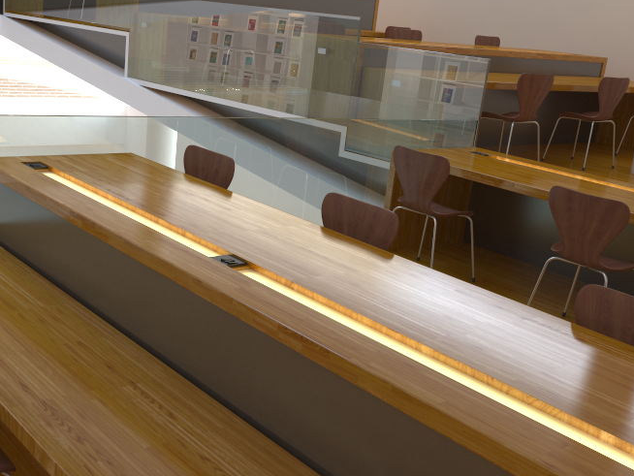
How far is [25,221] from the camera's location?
3.27m

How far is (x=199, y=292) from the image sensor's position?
7.78ft

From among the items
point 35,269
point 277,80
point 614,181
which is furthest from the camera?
point 277,80

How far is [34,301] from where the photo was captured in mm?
2906

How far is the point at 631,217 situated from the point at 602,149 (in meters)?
4.17

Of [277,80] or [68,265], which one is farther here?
[277,80]

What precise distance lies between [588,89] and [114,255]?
198 inches

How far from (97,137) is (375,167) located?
177 cm

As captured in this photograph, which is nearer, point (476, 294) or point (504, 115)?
point (476, 294)

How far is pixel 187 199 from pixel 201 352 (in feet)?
3.28

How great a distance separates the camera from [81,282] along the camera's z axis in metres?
2.95

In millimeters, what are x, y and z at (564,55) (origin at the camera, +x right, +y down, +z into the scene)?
(2166, -1599, 7799)

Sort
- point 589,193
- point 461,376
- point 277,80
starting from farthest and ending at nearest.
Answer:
point 277,80 > point 589,193 > point 461,376

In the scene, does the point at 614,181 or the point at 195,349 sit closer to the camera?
the point at 195,349

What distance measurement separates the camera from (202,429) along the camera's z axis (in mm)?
2178

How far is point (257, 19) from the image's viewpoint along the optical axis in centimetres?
682

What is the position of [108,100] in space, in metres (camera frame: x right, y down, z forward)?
(-3.94, -2.60, 16.04)

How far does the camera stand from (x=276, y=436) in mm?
2181

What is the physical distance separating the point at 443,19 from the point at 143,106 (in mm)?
4117

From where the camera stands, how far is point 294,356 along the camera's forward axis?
2.10m

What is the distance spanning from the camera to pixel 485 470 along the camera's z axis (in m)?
1.69

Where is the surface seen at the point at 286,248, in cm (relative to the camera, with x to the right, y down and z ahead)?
(-10, 3, 277)

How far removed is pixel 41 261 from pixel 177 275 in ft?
3.25
